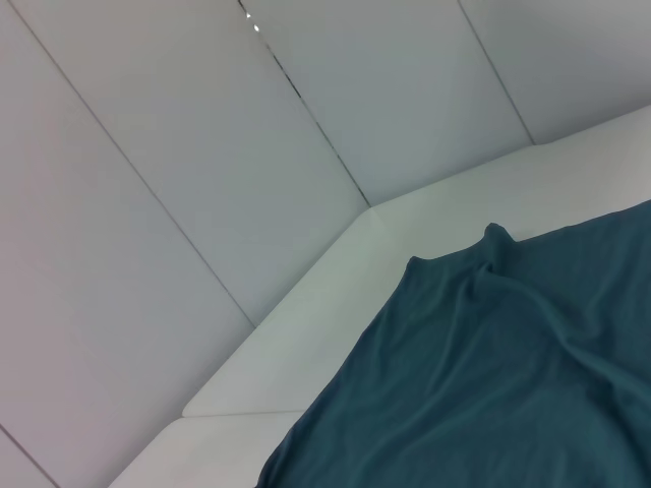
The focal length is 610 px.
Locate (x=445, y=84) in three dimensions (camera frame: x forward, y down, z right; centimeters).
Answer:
(103.4, -27.1, 19.0)

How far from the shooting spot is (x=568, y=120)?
0.959 m

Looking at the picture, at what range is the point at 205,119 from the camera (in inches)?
42.05

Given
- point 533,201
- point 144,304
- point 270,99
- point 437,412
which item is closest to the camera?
point 437,412

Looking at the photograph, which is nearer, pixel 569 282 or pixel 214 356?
pixel 569 282

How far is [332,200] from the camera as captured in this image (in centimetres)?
123.6

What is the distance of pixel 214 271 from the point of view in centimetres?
104.5

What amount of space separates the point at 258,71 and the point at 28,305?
580mm

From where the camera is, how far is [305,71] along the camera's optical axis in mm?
1173

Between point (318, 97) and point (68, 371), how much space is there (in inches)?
26.00

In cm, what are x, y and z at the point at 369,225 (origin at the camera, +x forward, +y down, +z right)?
(117.5, -4.1, 7.4)

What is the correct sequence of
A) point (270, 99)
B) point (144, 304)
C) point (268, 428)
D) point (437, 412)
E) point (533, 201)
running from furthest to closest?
point (270, 99) > point (144, 304) > point (533, 201) > point (268, 428) > point (437, 412)

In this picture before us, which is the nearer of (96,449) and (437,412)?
(437,412)

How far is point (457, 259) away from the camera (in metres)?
0.780

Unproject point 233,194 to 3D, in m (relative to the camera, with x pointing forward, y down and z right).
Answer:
(1.088, -0.092, -0.172)

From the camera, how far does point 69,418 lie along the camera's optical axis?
0.869 m

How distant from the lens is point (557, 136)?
981 millimetres

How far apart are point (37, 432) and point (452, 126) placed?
79.8cm

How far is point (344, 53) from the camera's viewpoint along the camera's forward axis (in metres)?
1.102

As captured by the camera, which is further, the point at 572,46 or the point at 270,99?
the point at 270,99

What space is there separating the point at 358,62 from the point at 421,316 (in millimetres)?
563

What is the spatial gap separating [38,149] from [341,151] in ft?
1.870

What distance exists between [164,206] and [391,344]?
48.3cm
